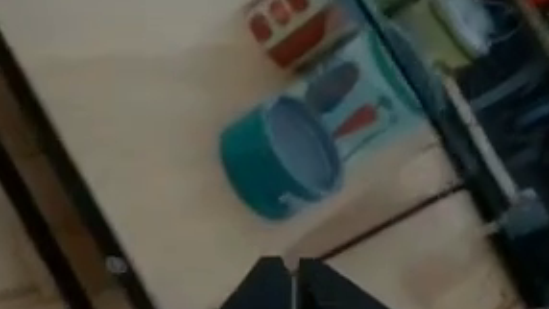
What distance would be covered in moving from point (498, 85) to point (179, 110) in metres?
3.038

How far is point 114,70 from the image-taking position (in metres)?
0.306

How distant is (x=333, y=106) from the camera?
0.367 m

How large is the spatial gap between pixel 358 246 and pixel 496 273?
0.276 meters

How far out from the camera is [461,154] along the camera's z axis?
76.7 centimetres

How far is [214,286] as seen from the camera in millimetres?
284

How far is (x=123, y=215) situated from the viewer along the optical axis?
0.862 ft

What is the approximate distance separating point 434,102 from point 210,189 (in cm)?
15.5

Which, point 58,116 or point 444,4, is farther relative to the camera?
point 444,4

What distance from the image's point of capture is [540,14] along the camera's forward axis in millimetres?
2812

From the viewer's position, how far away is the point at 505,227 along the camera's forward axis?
744 mm

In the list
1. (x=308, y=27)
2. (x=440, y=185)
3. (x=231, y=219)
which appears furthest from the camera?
(x=440, y=185)

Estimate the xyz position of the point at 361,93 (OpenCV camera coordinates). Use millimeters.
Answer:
(49, -34, 356)

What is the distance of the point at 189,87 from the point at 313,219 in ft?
0.357

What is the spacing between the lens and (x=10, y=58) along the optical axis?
26.1 cm

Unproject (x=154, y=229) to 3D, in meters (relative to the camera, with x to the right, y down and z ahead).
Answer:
(-0.053, 0.033, 0.272)

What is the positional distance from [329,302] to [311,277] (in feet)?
0.034

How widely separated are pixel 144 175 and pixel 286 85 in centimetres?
17.5

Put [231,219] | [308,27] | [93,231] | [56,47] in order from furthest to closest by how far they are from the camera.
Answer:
[308,27]
[231,219]
[56,47]
[93,231]

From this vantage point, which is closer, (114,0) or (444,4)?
(114,0)

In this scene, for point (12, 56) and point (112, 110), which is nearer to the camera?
point (12, 56)

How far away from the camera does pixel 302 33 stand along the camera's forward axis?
1.393ft

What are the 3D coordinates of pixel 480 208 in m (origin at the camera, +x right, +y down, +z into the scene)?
(0.247, 0.066, 0.759)
